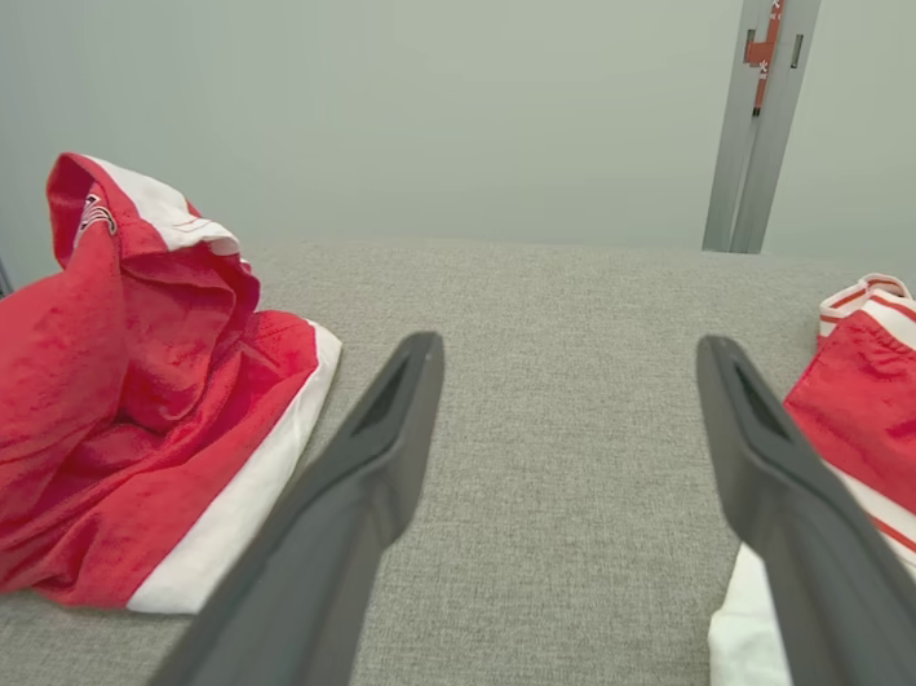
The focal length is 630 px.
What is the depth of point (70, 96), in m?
0.73
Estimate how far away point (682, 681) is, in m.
0.20
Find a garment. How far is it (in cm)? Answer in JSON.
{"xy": [75, 478], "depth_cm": 21.9}
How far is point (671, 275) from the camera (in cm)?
44.2
